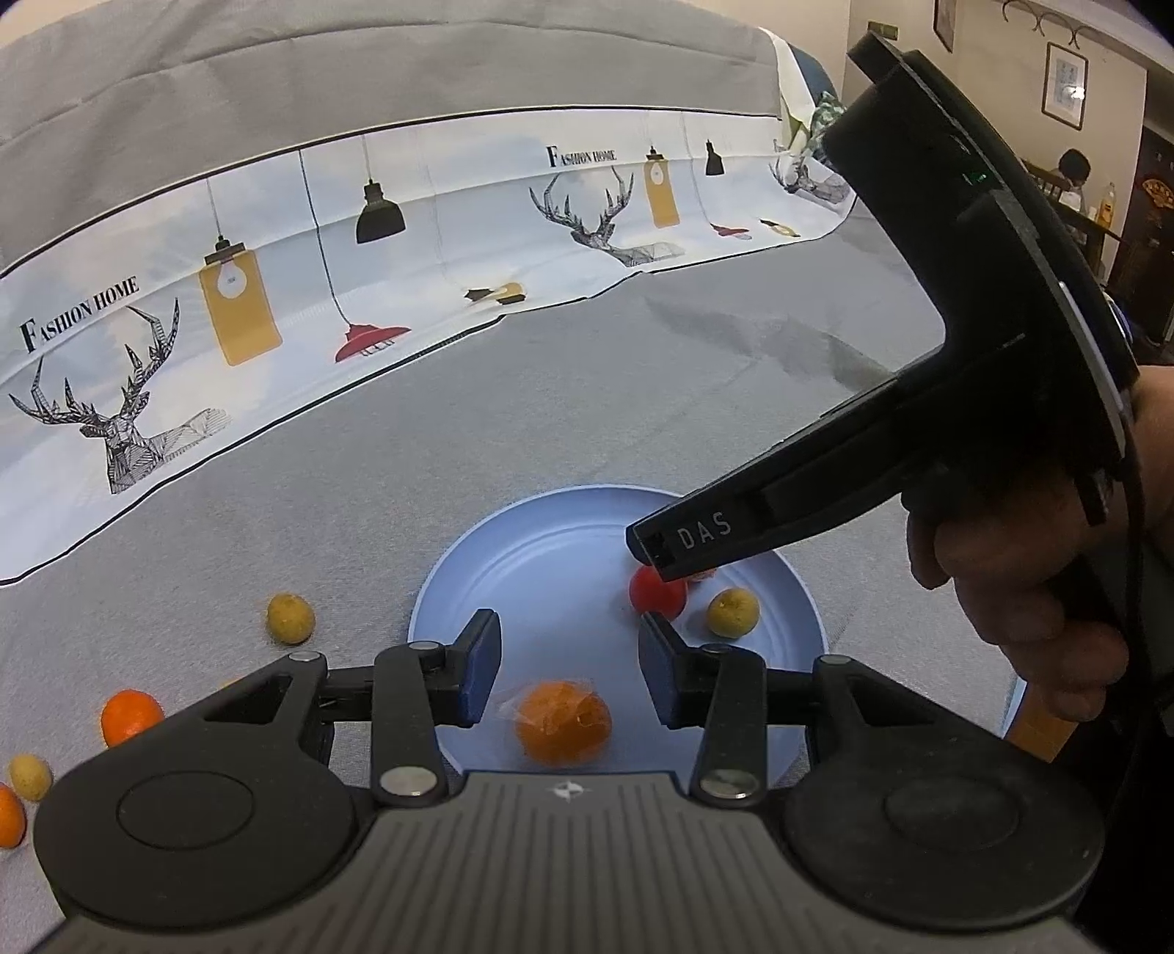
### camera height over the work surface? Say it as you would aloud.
Two hundred forty-seven millimetres

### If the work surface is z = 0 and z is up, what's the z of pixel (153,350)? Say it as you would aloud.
Fifty-one millimetres

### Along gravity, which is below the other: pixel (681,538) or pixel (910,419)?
Pixel (681,538)

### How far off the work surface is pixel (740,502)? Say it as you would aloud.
One hundred fifty-five millimetres

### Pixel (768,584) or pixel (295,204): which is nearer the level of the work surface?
Pixel (768,584)

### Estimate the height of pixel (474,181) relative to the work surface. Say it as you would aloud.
One hundred ten millimetres

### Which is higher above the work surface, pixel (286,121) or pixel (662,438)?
Pixel (286,121)

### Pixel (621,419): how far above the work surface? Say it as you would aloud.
Zero millimetres

